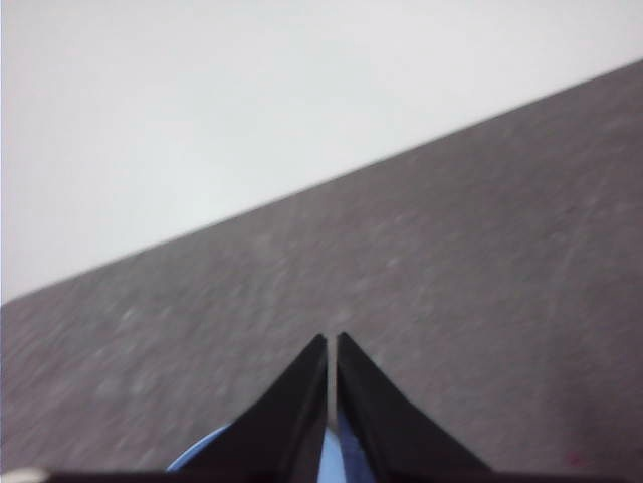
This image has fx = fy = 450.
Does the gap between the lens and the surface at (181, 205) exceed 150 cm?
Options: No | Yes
No
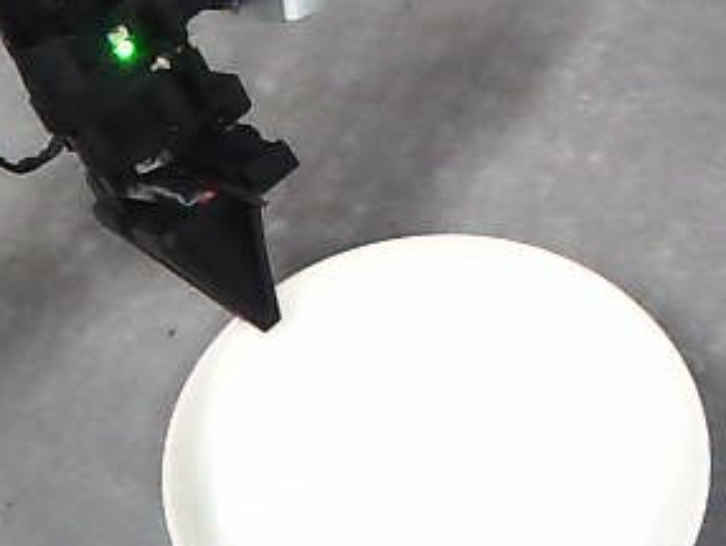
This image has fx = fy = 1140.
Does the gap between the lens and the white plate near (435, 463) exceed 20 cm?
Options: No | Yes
Yes
